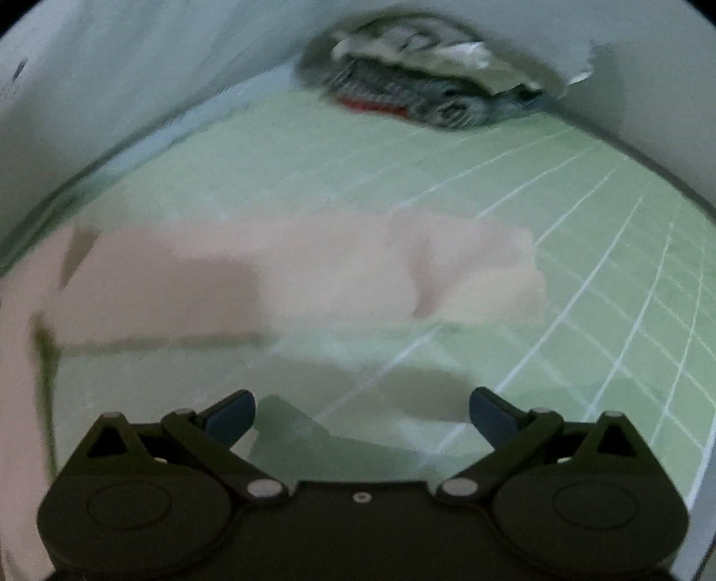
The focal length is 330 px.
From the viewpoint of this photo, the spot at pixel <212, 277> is 0.20 m away.
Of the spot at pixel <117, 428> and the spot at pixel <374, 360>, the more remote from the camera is the spot at pixel <374, 360>.
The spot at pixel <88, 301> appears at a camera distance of 0.20 m.
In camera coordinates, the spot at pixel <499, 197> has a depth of 0.24 m.
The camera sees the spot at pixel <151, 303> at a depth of 0.19 m.
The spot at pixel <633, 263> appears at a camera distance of 0.19 m.
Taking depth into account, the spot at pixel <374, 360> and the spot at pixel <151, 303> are 0.15 m apart.
